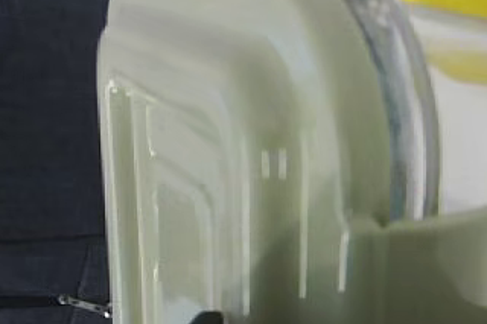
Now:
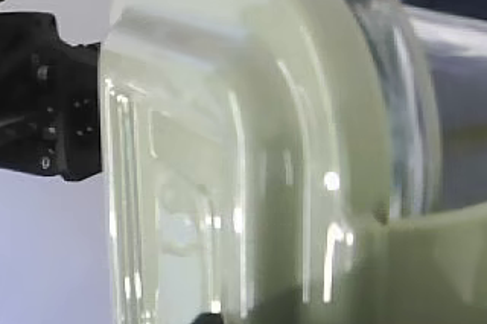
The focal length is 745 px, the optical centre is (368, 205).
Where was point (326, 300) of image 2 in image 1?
moved
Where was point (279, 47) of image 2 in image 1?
moved
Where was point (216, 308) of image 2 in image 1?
moved
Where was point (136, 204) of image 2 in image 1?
moved
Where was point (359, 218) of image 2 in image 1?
moved
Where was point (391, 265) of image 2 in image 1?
moved
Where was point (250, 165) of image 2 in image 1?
moved
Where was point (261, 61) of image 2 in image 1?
moved
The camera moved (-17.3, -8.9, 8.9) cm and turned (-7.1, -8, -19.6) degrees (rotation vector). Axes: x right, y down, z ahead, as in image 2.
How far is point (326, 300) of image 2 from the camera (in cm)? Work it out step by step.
Match in image 1: it moved, so can't triangulate
Estimated depth ≈ 9.5 cm
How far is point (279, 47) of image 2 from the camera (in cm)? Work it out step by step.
Match in image 1: it moved, so can't triangulate
Estimated depth ≈ 9.6 cm
